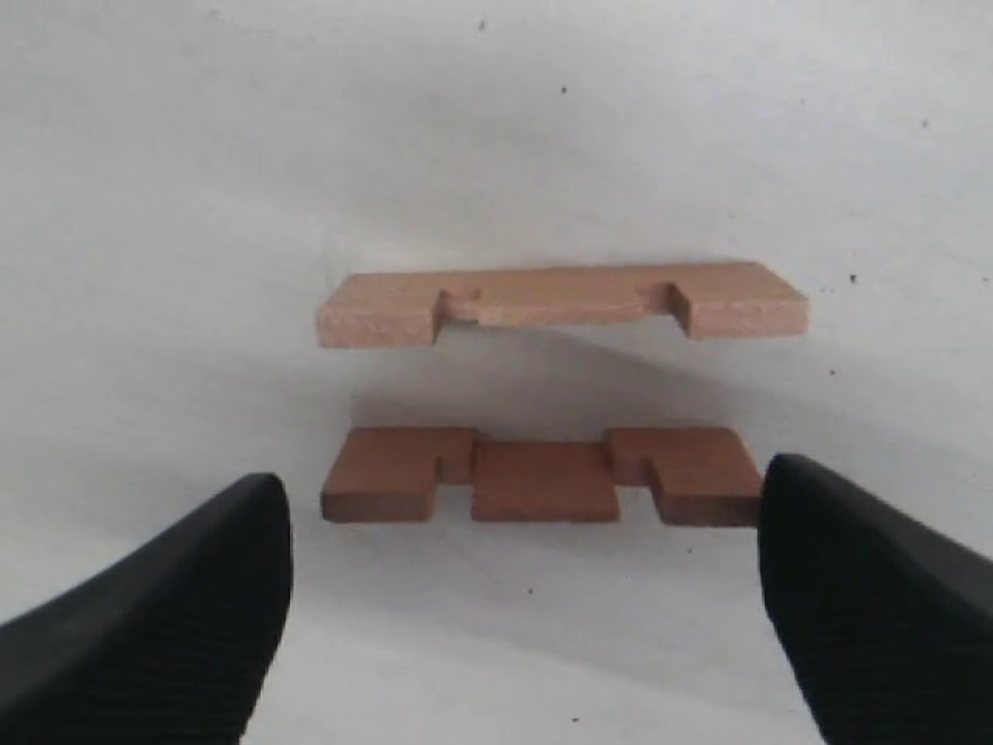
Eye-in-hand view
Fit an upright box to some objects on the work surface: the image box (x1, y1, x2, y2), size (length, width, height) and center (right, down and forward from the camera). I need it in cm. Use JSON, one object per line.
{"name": "brown notched block", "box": [318, 262, 808, 348], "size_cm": [7.3, 0.7, 2.5], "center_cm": [1.0, -1.2, 12.7]}
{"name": "brown notched block", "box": [321, 428, 476, 523], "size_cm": [2.4, 0.7, 2.4], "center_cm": [-1.7, 1.7, 14.0]}
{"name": "brown notched block", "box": [472, 442, 619, 522], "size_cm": [2.5, 0.4, 2.1], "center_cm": [0.8, 1.9, 14.1]}

